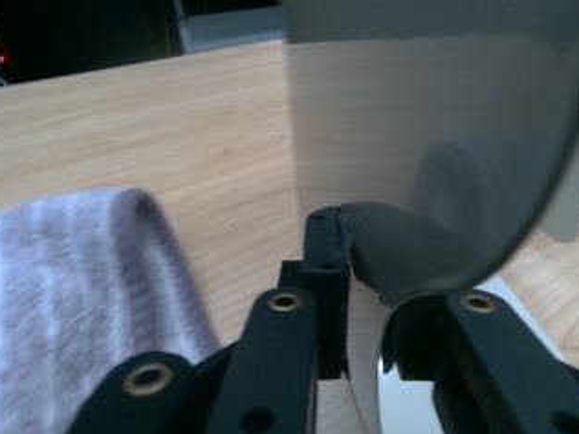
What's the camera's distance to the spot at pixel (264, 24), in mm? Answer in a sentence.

Its depth is about 1748mm.

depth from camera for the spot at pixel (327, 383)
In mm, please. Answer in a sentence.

The depth is 151mm.

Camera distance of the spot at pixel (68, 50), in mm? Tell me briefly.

Estimated at 1537mm.

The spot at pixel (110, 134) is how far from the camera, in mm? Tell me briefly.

Approximately 323mm.

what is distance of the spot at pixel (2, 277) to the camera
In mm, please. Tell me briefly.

Close to 142mm.

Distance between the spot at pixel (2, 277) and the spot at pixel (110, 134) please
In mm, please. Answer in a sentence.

The distance is about 204mm.

